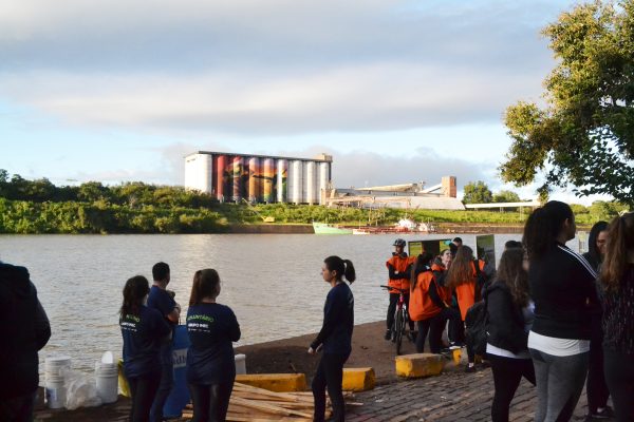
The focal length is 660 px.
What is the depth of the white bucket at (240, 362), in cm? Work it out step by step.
Opposite edges: (240, 353), (241, 374)
Actual size ≈ 26.8 cm
Size in pixels = √((241 - 240)² + (374 - 353)²) = 21 px
Distance from the camera = focal length × actual size / size in pixels = 660 × 26.8 / 21 = 842.3 cm
